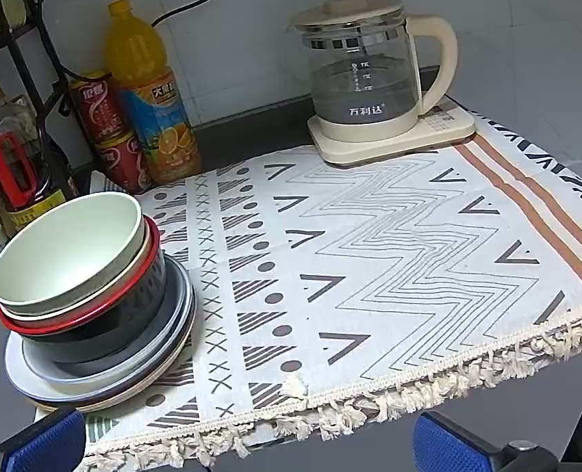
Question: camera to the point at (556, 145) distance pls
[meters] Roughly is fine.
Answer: 0.99

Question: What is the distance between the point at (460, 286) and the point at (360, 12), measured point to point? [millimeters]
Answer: 364

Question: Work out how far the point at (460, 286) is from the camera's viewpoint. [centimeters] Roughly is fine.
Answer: 46

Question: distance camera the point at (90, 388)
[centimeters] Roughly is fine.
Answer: 39

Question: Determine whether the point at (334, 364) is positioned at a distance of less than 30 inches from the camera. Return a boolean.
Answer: true

